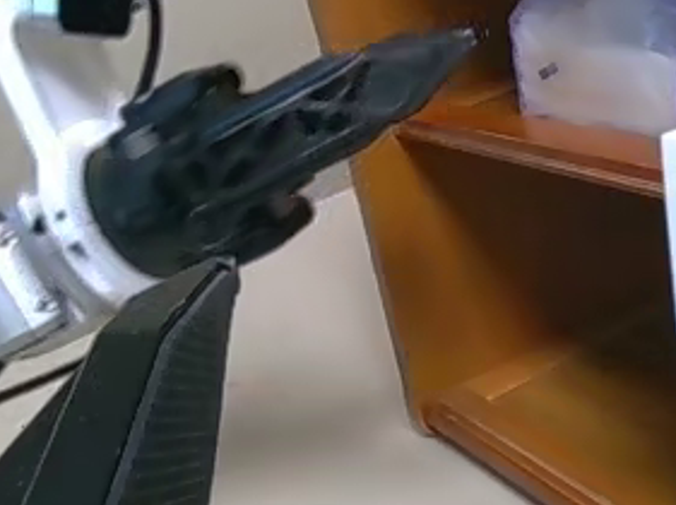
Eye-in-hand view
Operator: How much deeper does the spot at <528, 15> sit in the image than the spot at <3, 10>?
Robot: About 0.066 metres
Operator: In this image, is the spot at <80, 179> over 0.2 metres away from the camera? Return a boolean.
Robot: True
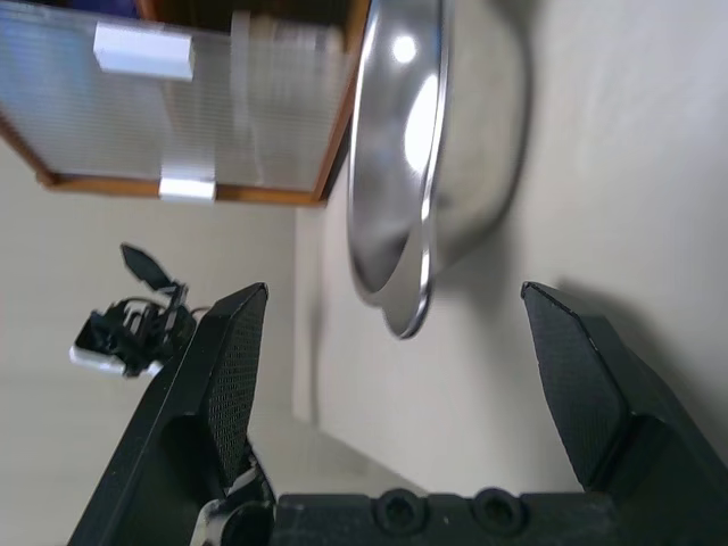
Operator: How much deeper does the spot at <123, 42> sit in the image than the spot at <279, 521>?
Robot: About 0.239 metres
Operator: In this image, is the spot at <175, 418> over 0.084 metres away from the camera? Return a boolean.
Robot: False
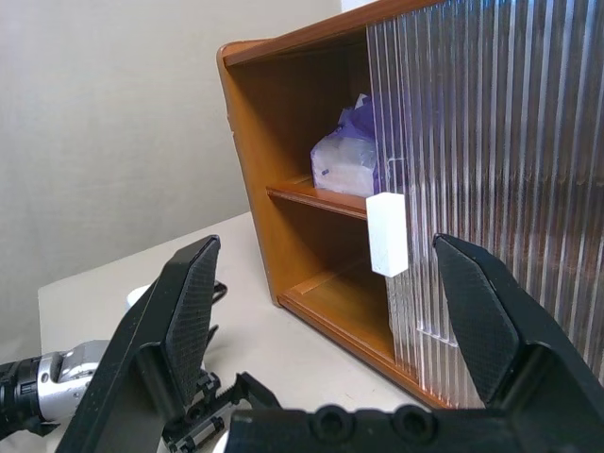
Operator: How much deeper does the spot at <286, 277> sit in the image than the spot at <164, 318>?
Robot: About 0.407 metres
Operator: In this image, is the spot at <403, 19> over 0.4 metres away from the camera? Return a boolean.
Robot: False
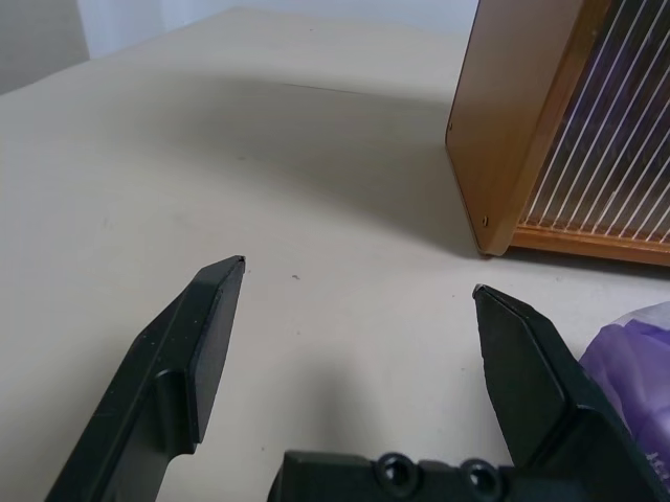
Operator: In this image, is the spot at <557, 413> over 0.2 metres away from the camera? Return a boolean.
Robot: False
